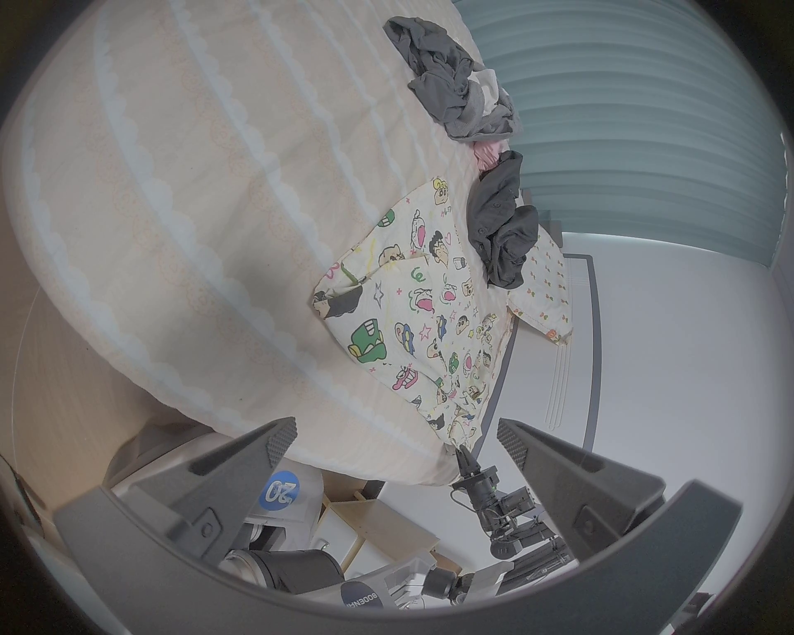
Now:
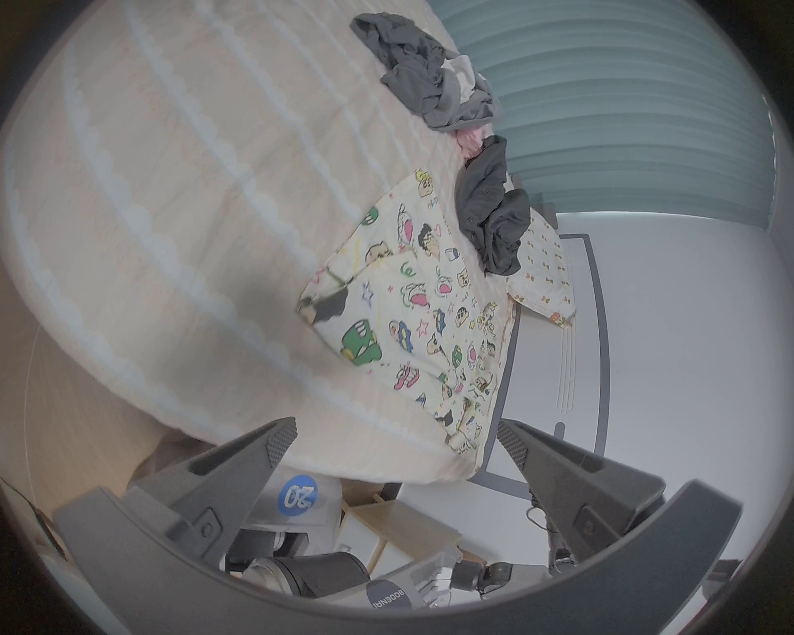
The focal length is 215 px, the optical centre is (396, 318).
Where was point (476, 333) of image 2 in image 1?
[474, 342]
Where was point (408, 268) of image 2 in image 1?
[418, 273]
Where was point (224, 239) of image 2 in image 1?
[245, 225]
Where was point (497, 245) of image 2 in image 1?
[503, 259]
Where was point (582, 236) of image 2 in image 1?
[586, 257]
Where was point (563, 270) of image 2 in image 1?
[564, 289]
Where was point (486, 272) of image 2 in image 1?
[490, 283]
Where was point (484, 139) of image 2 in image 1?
[501, 153]
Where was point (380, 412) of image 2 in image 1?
[376, 410]
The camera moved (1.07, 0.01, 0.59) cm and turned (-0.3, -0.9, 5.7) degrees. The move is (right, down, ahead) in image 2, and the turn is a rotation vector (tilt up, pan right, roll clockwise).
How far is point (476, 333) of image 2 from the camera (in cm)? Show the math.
In image 1: (474, 342)
Lens distortion: small
With the camera's turn undone = (474, 342) rotated by (0.3, 0.9, -5.7) degrees = (480, 333)
Disparity in x = 480 - 476 = 4 px, too small to triangulate
Depth by eye: about 50.7 cm
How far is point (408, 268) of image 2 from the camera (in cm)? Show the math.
In image 1: (418, 273)
Lens distortion: small
With the camera's turn undone = (418, 273) rotated by (0.3, 0.9, -5.7) degrees = (417, 270)
Disparity in x = 417 - 408 = 9 px, too small to triangulate
Depth by eye: about 24.2 cm
